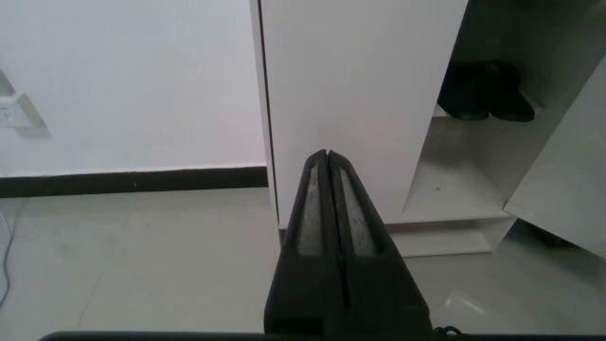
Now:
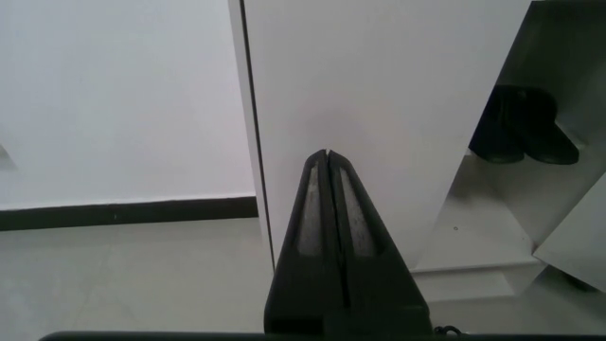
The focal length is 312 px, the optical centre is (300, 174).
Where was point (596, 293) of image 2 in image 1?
[562, 248]
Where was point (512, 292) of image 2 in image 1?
[488, 246]
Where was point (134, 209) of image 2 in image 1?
[152, 177]
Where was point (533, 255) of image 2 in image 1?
[504, 209]
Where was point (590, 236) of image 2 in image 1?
[546, 185]
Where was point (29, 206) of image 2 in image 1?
[59, 173]
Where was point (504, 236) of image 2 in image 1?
[479, 194]
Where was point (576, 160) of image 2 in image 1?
[532, 117]
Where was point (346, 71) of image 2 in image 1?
[338, 32]
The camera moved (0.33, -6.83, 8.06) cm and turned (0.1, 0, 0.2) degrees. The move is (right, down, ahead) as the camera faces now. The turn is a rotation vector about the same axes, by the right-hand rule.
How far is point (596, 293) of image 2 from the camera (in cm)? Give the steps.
In image 1: (562, 248)
Lens distortion: small
Without the rotation = (562, 248) rotated by (-0.1, 0, -0.2) degrees = (562, 248)
Disparity in y = 248 - 293 = -45 px
Pixels from centre = 248 - 174 = 74 px
Depth = (focal length * move down - pixels from centre * move ahead) / disparity = (312 * (-6.83) - 74 * 8.06) / (-45) = (-2130.96 - 596.44) / (-45) = -2727.4 / (-45) = 60.6 cm
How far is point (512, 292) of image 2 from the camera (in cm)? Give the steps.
In image 1: (488, 246)
Lens distortion: small
Without the rotation = (488, 246) rotated by (-0.1, 0, -0.2) degrees = (488, 246)
Disparity in y = 246 - 292 = -46 px
Pixels from centre = 246 - 174 = 72 px
Depth = (focal length * move down - pixels from centre * move ahead) / disparity = (312 * (-6.83) - 72 * 8.06) / (-46) = (-2130.96 - 580.32) / (-46) = -2711.28 / (-46) = 58.9 cm
